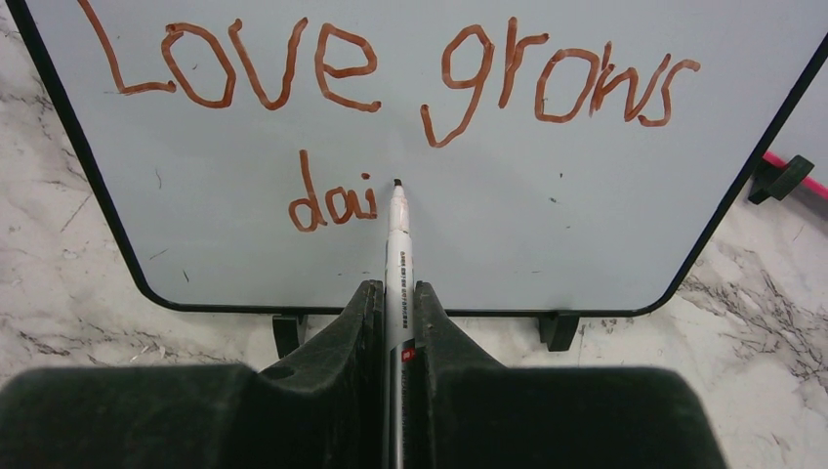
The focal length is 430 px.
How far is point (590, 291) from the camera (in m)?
0.239
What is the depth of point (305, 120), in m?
0.169
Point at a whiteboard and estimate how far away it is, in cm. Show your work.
Position in the image: (564, 199)
Opposite edges: (80, 156), (748, 156)
Size in the image = 748 - 80 = 668 px
Real size ≈ 29.0 cm
Depth = focal length * real size / size in the image = 430 * 29.0 / 668 = 18.7 cm
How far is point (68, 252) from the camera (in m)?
0.252
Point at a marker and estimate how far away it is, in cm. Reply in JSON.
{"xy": [397, 248], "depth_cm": 15.1}
